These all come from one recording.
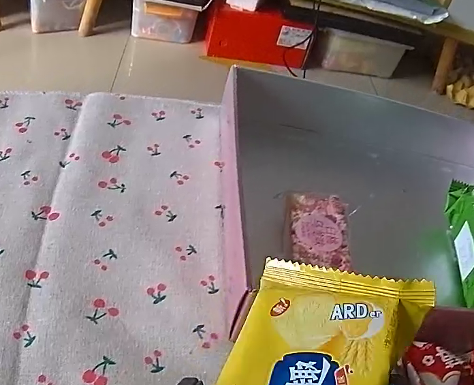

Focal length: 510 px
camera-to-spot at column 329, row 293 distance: 5.8 inches.
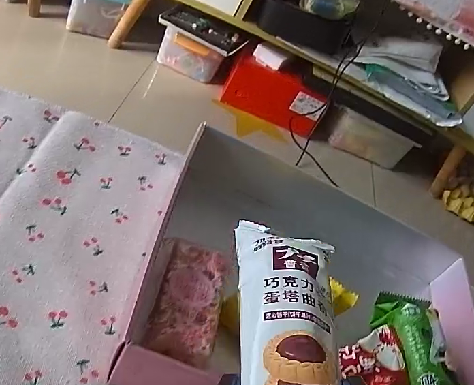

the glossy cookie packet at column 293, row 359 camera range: 5.5 inches.
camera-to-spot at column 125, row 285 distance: 11.7 inches.
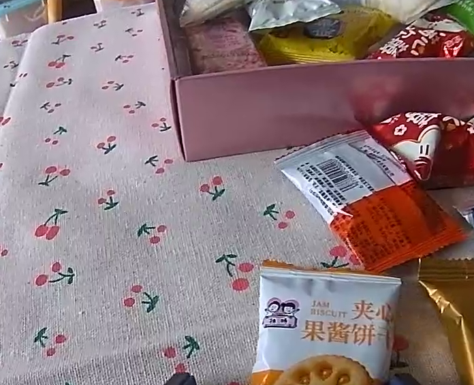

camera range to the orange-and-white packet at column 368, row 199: 7.7 inches.
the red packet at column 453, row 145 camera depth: 8.4 inches.
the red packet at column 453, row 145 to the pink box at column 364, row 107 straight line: 1.8 inches.
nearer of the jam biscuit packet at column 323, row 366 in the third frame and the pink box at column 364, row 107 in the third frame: The jam biscuit packet.
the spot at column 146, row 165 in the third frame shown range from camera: 9.3 inches.
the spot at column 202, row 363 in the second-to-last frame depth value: 10.0 inches.
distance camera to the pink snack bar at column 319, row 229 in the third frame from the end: 10.9 inches.
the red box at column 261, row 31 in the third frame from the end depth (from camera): 42.3 inches.
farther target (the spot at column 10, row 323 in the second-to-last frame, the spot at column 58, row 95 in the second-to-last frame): The spot at column 58, row 95 in the second-to-last frame.
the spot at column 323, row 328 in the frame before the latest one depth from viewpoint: 5.9 inches.
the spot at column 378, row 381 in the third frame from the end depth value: 4.7 inches.
